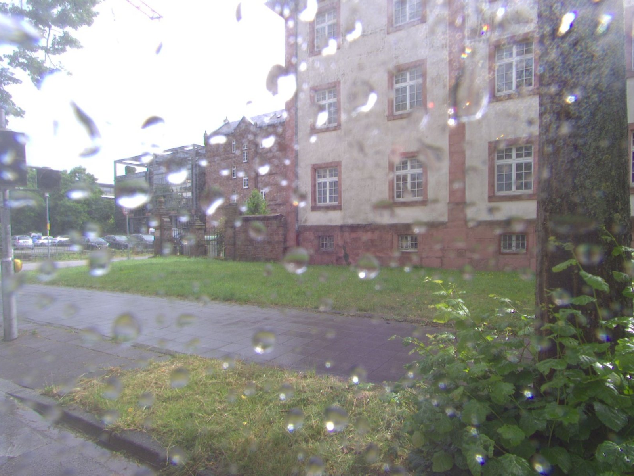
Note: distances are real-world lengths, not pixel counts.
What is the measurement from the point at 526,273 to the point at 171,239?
1923cm

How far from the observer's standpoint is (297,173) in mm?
17937

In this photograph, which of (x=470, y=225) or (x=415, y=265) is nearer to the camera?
(x=470, y=225)

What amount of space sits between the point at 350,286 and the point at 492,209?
23.8 feet

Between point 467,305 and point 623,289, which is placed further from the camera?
point 467,305

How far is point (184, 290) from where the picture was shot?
9.30m

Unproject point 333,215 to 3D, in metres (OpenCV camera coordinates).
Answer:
(0.73, -0.92, 17.00)

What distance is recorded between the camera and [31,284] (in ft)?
39.8

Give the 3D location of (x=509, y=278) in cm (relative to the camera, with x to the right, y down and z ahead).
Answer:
(499, 101, 993)

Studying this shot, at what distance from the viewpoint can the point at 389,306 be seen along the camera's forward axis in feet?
22.4

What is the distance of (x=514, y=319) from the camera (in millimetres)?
5586

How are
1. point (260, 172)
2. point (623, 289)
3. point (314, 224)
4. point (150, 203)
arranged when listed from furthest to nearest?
1. point (150, 203)
2. point (260, 172)
3. point (314, 224)
4. point (623, 289)

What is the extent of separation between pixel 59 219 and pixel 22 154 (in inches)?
3470

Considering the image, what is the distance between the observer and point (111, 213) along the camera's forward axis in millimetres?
80254

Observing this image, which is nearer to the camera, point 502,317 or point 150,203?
point 502,317

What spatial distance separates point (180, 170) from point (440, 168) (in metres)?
64.1

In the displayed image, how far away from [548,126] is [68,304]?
9140 millimetres

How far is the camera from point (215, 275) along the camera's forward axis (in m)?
11.7

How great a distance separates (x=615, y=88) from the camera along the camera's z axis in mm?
1854

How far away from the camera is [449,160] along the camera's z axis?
46.7ft

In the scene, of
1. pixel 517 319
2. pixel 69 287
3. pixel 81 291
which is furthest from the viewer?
pixel 69 287

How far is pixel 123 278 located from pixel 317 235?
8188 mm

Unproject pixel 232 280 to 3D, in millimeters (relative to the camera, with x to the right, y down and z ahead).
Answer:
(-2361, 1141, 10937)
